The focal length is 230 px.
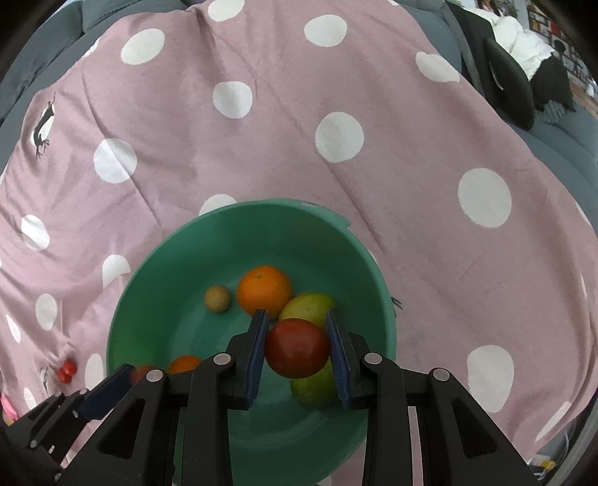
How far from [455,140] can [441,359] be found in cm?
23.4

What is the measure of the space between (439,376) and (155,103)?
1.242 feet

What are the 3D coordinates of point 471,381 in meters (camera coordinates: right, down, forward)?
(0.153, 0.110, 0.137)

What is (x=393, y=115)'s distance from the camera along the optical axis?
0.732 feet

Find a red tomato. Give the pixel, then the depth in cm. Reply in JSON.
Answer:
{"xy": [296, 347], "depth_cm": 9.6}

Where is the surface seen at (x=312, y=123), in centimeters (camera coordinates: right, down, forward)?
(2.0, -17.4, 26.7)

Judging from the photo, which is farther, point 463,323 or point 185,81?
point 185,81

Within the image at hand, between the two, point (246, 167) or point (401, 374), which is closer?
point (401, 374)

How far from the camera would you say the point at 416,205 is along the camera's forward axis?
0.223 metres

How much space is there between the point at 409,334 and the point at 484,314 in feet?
0.277

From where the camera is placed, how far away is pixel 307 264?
0.191m

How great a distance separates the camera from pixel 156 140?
244mm

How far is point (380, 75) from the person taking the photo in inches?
8.46

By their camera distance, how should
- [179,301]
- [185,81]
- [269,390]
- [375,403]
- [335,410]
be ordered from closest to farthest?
[375,403] → [335,410] → [269,390] → [179,301] → [185,81]

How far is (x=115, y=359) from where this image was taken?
0.405 ft

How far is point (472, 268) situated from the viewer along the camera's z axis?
0.602 ft

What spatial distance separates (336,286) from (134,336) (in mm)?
176

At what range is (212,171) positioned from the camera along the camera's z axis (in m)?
0.303
